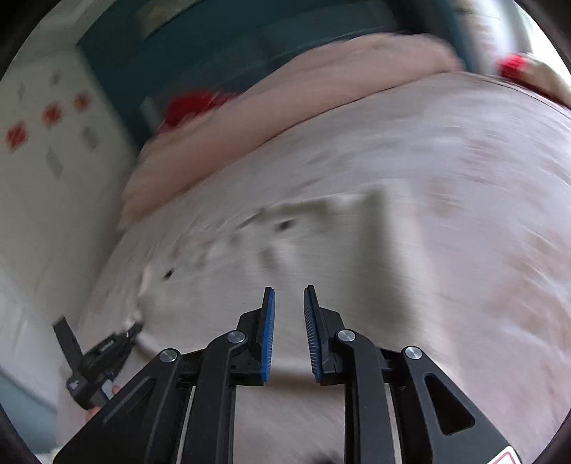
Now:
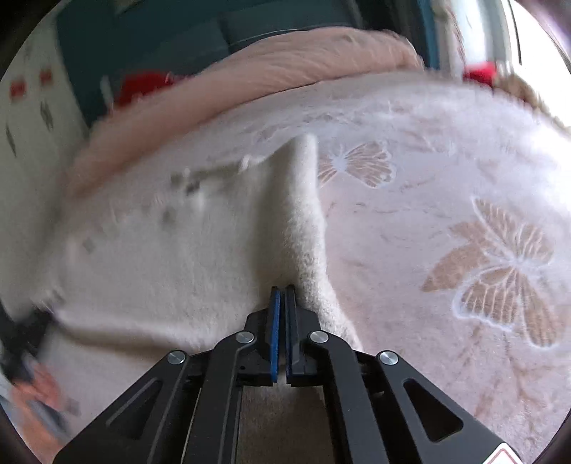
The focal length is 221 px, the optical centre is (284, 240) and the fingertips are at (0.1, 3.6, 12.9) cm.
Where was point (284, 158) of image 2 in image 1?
[379, 202]
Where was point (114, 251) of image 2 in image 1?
[199, 280]
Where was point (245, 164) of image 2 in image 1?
[339, 205]
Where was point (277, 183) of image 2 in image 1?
[377, 227]
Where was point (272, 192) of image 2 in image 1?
[372, 235]
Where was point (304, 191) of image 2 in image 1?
[406, 236]
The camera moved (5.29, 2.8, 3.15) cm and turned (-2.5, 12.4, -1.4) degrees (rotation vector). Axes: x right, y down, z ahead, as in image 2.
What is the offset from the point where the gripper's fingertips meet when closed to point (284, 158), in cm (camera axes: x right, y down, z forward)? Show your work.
Match in image 1: (379, 202)
Lens distortion: too large to triangulate
Depth by eye ≈ 19.7 cm
Right of the camera ≈ 0.0 cm
Down from the camera ≈ -7.7 cm
Offset = (right, down, depth) − fingertips = (0.0, -7.7, 19.7) − (0.1, 3.6, 12.9) = (-0.1, -11.3, 6.8) cm
If I closed now, would that point be between the fingertips? no
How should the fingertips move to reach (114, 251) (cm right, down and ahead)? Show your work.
Match in image 1: (199, 280)
Lens distortion: too large to triangulate
Depth by eye ≈ 20.5 cm
Right of the camera ≈ -20.4 cm
Down from the camera ≈ 1.4 cm
Offset = (right, down, depth) − fingertips = (-20.4, 1.4, 20.5) − (0.1, 3.6, 12.9) = (-20.5, -2.2, 7.6) cm
If I closed now, would that point be between the fingertips? no
